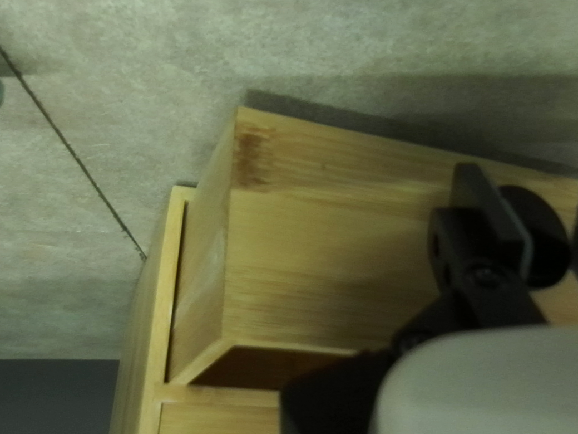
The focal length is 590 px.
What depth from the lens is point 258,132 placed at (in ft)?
0.578

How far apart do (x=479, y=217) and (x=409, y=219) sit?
0.046 m

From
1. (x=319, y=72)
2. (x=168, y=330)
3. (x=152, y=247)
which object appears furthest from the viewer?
(x=152, y=247)

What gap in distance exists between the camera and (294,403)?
9.9 cm

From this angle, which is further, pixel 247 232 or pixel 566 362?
pixel 247 232

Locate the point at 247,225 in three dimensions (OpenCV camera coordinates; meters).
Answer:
(-0.011, 0.002, 0.161)

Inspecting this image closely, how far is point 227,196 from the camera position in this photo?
0.546ft

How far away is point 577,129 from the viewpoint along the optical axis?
8.05 inches

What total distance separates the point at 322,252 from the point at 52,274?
0.792ft

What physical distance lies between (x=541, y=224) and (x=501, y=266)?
50 mm

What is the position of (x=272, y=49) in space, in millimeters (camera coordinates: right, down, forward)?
(-5, -49, 171)

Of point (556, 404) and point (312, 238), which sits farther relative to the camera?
point (312, 238)

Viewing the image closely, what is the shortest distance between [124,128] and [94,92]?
22mm

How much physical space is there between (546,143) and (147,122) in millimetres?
143

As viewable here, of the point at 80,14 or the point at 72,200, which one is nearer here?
the point at 80,14

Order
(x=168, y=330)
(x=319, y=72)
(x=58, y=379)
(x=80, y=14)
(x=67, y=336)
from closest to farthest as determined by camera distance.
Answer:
1. (x=80, y=14)
2. (x=319, y=72)
3. (x=168, y=330)
4. (x=67, y=336)
5. (x=58, y=379)

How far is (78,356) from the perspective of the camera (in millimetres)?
562

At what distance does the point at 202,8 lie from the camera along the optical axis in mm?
156

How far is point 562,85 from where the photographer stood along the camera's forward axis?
18.2 centimetres

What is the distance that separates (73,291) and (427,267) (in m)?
0.275

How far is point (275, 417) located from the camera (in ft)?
0.725

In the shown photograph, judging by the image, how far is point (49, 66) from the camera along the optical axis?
17.9cm

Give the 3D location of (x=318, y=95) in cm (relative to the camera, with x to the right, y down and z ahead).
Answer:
(1.0, -3.9, 19.0)
